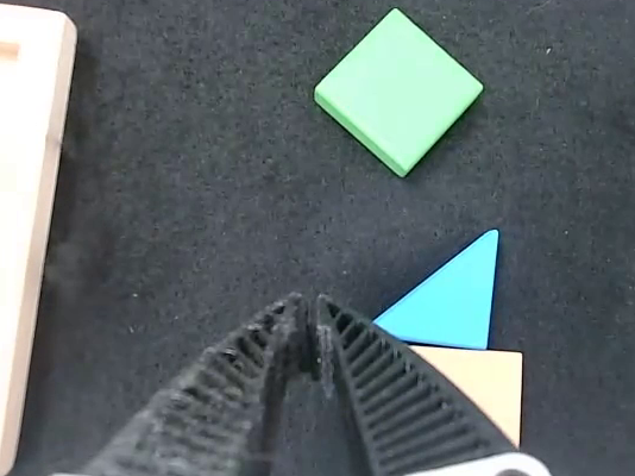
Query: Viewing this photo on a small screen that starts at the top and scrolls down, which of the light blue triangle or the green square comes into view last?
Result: The light blue triangle
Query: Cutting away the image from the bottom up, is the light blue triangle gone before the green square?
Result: Yes
